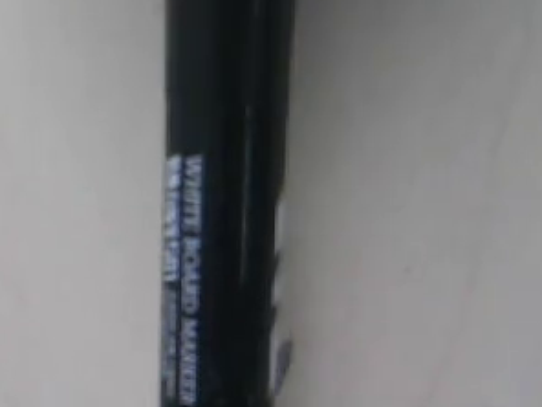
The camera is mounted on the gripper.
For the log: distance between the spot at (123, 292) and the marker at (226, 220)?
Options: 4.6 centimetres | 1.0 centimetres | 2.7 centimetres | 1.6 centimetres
4.6 centimetres

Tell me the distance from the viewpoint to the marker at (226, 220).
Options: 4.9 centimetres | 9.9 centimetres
9.9 centimetres

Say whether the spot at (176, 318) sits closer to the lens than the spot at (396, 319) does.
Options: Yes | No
Yes

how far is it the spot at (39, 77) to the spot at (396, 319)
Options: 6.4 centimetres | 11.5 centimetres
6.4 centimetres

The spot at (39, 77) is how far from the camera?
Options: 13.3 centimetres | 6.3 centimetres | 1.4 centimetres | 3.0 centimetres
13.3 centimetres

